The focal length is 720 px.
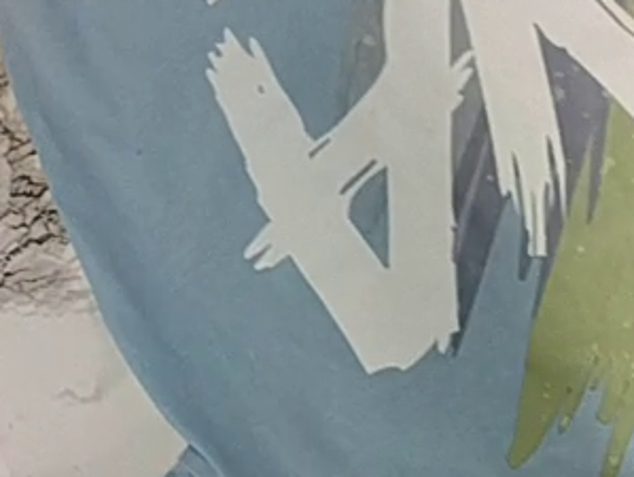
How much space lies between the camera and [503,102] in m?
0.198

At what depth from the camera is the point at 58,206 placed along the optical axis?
0.241 metres

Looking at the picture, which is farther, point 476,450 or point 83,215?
point 83,215

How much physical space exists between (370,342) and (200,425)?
2.41 inches

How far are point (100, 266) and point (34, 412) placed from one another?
2.67 inches

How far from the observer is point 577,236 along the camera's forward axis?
0.624 feet

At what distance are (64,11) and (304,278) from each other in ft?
0.439

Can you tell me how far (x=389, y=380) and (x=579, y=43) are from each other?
113mm

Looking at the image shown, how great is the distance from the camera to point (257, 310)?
21.9 cm

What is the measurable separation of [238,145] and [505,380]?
0.108 meters

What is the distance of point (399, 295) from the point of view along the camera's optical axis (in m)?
0.206

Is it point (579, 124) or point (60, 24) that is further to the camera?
point (60, 24)

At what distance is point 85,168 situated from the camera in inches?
9.42

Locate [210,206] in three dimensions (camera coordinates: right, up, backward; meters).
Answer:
(-0.034, 0.010, -0.226)

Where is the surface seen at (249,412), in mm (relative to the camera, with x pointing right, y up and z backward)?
(-22, -54, -218)

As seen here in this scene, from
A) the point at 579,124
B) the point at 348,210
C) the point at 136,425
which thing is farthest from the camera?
the point at 136,425

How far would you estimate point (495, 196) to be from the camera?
19.8 centimetres

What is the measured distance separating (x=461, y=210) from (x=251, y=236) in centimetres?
6.5

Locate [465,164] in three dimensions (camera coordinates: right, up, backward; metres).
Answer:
(0.042, 0.021, -0.201)

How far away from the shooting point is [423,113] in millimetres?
205

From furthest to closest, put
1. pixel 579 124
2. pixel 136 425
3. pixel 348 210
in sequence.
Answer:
pixel 136 425 > pixel 348 210 > pixel 579 124

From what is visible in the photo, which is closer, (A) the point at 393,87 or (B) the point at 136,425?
(A) the point at 393,87

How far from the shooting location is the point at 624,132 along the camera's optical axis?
0.186 m
